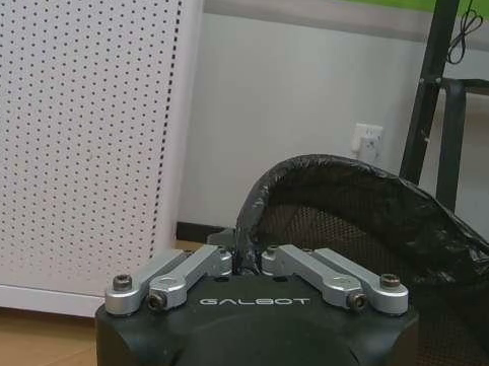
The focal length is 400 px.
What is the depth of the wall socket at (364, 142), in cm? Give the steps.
Real size: about 8.3 cm
Edges: (351, 141), (380, 145)
Size in pixels = sqrt((380 - 351)^2 + (145 - 141)^2) = 29 px
Distance = focal length * real size / size in pixels = 400 * 8.3 / 29 = 114.5 cm
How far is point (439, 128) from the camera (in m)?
1.187
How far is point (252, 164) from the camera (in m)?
1.214
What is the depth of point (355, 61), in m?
1.160
